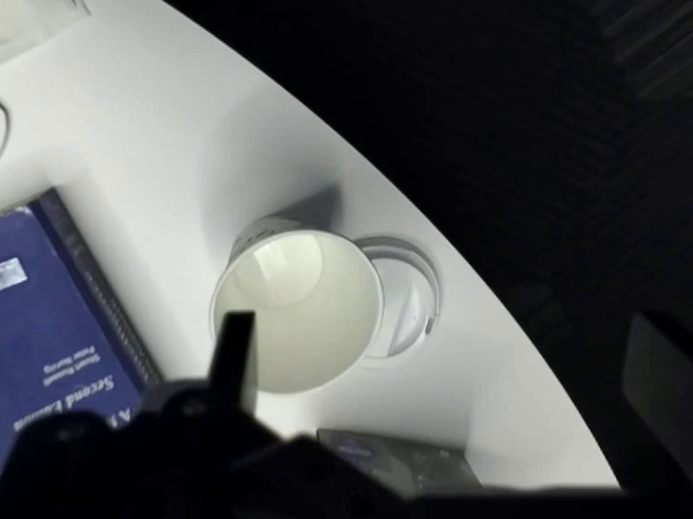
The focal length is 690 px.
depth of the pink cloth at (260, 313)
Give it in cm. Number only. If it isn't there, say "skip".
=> skip
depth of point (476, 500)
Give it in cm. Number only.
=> 9.7
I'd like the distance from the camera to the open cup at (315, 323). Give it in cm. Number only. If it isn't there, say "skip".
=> 39.5
